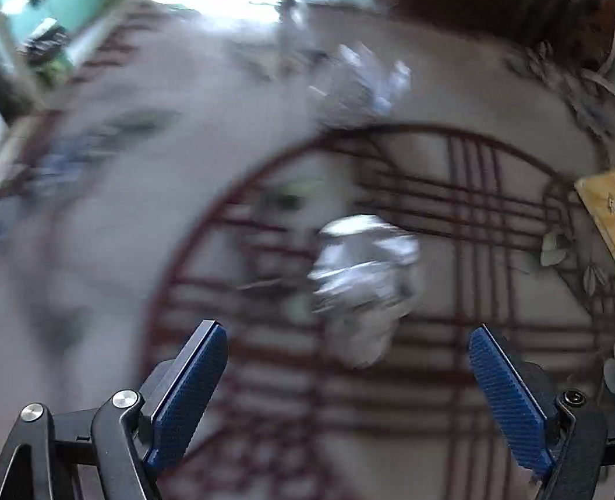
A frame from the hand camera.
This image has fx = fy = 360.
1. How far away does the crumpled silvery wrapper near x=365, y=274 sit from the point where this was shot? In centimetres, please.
The depth is 17.8 cm.
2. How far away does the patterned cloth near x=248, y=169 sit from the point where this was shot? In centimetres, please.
The depth is 25.7 cm.
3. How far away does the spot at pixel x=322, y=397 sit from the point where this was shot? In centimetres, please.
The depth is 19.4 cm.
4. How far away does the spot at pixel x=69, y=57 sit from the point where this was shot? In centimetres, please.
The depth is 147.2 cm.
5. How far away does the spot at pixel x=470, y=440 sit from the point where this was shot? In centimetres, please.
The depth is 18.1 cm.
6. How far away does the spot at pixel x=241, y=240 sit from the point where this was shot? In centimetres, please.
The depth is 23.3 cm.
